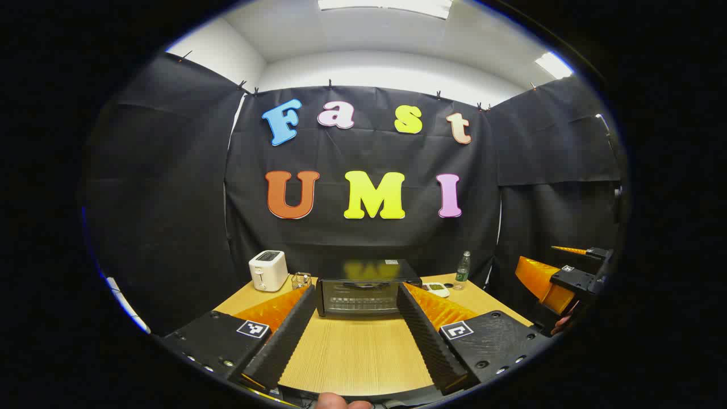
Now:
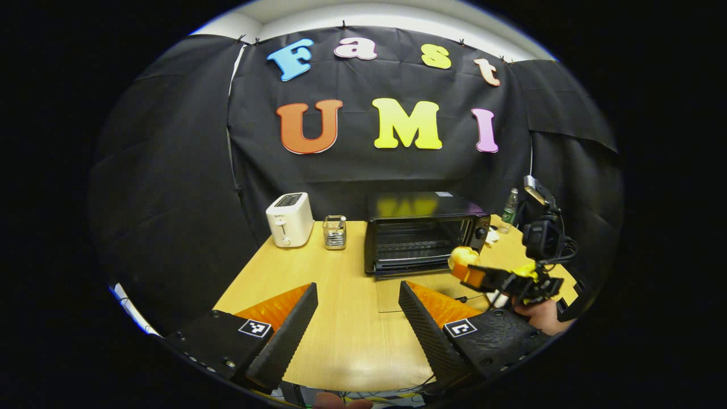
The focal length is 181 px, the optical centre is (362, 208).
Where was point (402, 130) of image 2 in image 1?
[369, 202]
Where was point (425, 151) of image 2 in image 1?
[389, 221]
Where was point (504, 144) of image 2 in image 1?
[470, 204]
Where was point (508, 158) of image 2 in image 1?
[474, 217]
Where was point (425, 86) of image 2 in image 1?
[394, 155]
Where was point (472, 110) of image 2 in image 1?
[437, 176]
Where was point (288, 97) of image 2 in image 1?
[275, 162]
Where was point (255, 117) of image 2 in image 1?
[248, 179]
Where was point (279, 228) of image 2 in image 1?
[258, 276]
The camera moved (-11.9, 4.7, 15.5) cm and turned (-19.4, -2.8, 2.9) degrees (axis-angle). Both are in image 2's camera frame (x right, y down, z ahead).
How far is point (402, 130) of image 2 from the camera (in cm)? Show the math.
Match in image 1: (369, 202)
Lens distortion: too large to triangulate
Estimated depth ≈ 79.8 cm
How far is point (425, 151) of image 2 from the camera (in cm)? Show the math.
Match in image 1: (389, 221)
Lens distortion: too large to triangulate
Estimated depth ≈ 82.7 cm
